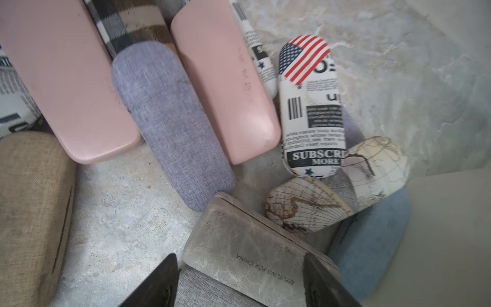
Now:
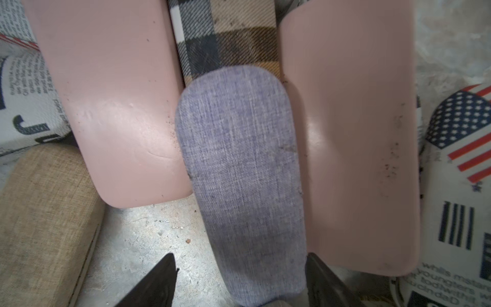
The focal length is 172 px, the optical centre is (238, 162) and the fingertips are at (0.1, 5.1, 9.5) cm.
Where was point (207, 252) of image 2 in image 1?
[166, 190]
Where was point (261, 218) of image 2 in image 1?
[181, 128]
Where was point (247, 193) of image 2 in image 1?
[167, 112]
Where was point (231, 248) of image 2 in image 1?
[170, 155]
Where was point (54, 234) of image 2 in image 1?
[37, 190]
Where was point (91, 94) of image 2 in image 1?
[51, 81]
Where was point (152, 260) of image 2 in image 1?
[124, 208]
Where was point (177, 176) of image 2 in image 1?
[126, 126]
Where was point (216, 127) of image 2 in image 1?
[136, 75]
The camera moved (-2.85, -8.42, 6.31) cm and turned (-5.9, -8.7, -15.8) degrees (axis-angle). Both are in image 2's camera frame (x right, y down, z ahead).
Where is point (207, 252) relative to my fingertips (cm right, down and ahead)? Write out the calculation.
In image 1: (166, 190)
Lens distortion: small
Without the rotation = (166, 190) rotated by (5.9, 8.7, 15.8) degrees = (193, 155)
Parallax in y = 155 - 252 = -97 px
Pixels from centre = 155 - 162 = -7 px
Depth = (focal length * move down - pixels from centre * move ahead) / parallax = (172 * (-8.42) - (-7) * 6.31) / (-97) = (-1448.24 - (-44.17)) / (-97) = -1404.07 / (-97) = 14.5 cm
Right of the camera ~ -2.6 cm
Down from the camera ~ 7.0 cm
From the fingertips = (right, down, depth) - fingertips = (-2.6, 7.0, 14.5) - (0.1, 5.1, 9.5) = (-2.7, 1.9, 5.0) cm
Between the fingers? no
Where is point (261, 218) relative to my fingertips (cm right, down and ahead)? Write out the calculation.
In image 1: (181, 128)
Lens distortion: small
Without the rotation = (181, 128) rotated by (5.9, 8.7, 15.8) degrees = (221, 100)
Parallax in y = 100 - 218 = -118 px
Pixels from centre = 100 - 162 = -62 px
Depth = (focal length * move down - pixels from centre * move ahead) / parallax = (172 * (-8.42) - (-62) * 6.31) / (-118) = (-1448.24 - (-391.22)) / (-118) = -1057.02 / (-118) = 9.0 cm
Right of the camera ~ 1.2 cm
Down from the camera ~ 2.7 cm
From the fingertips = (right, down, depth) - fingertips = (1.2, 2.7, 9.0) - (0.1, 5.1, 9.5) = (1.1, -2.4, -0.5) cm
Between the fingers? no
